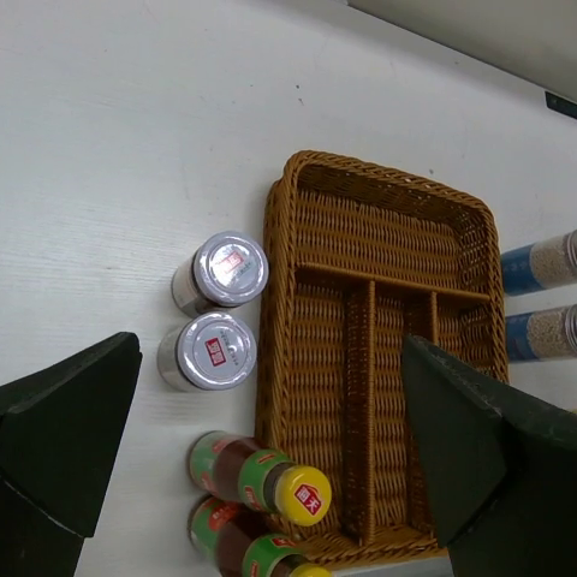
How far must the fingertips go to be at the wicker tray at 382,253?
44.3 cm.
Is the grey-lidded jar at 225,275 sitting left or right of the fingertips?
Left.
